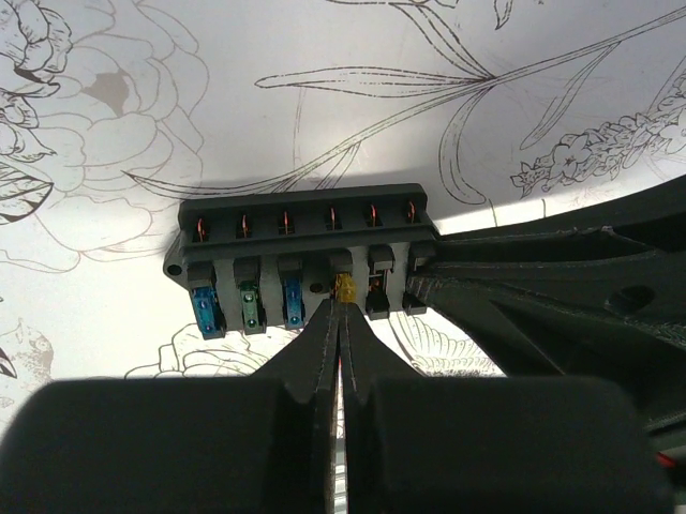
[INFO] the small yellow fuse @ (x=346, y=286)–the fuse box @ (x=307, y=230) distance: 1.0 inches
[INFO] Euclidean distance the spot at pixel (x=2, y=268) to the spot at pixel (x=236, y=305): 3.7 inches
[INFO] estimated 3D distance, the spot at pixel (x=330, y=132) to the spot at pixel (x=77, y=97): 3.2 inches
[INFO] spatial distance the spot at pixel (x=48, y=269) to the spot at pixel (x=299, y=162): 4.2 inches
